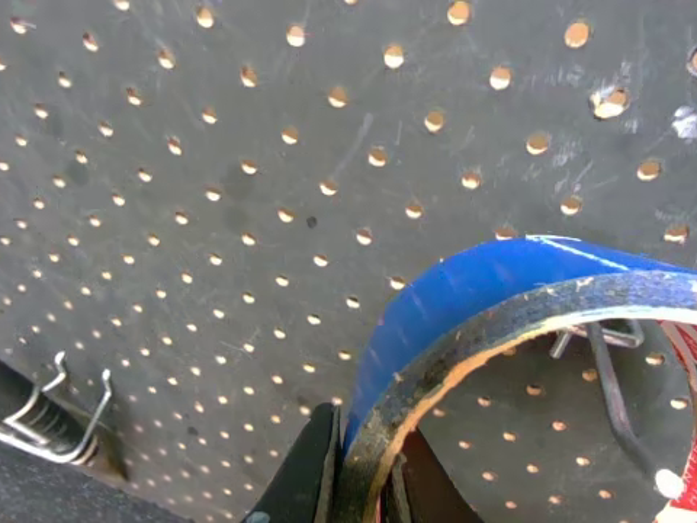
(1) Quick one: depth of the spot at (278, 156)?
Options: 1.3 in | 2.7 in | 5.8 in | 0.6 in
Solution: 5.8 in
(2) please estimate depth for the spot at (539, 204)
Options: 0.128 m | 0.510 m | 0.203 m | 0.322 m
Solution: 0.128 m
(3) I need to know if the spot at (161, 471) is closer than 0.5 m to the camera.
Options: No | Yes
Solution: Yes
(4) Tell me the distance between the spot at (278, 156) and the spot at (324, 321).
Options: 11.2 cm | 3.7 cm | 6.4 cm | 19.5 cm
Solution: 6.4 cm
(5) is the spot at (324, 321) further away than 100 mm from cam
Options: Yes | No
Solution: Yes
